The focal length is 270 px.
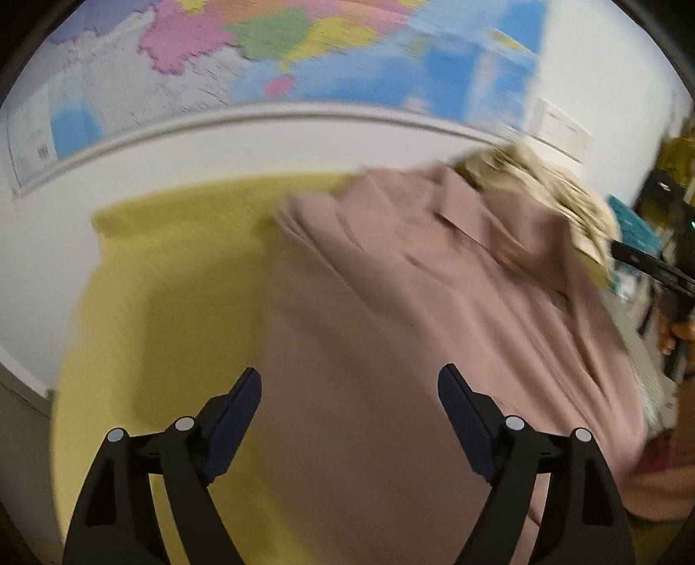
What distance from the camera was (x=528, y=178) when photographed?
12.16 inches

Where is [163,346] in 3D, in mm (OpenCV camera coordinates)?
(-186, 49, 221)

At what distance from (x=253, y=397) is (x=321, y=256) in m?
0.181

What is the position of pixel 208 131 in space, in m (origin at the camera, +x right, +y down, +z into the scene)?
(-0.182, -0.220, 0.268)

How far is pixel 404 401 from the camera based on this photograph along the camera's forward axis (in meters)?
0.192

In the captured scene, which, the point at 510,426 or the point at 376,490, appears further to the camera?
the point at 376,490

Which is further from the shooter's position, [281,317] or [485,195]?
[485,195]

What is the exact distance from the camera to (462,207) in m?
0.324

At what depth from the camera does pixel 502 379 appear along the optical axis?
8.59 inches

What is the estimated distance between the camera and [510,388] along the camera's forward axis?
0.213 meters

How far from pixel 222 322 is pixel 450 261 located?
10.60 inches

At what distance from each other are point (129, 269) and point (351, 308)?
0.302m

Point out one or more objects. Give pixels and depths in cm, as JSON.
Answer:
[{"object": "pink shirt", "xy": [435, 313], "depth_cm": 24.5}, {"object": "yellow cloth", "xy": [165, 304], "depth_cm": 25.0}]

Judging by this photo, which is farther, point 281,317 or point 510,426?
point 281,317

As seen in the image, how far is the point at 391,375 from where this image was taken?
0.205 metres

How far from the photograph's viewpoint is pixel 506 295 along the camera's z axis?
0.284 meters

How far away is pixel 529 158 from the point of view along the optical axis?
0.991 ft

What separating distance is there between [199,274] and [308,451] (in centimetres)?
23.1
